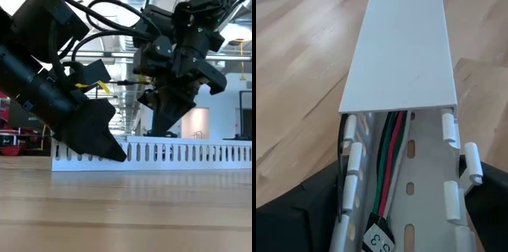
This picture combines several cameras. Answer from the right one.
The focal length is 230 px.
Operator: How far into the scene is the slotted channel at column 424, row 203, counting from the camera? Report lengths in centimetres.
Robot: 11.6
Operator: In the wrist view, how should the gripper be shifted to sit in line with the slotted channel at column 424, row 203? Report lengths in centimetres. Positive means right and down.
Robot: (0.9, 2.0)
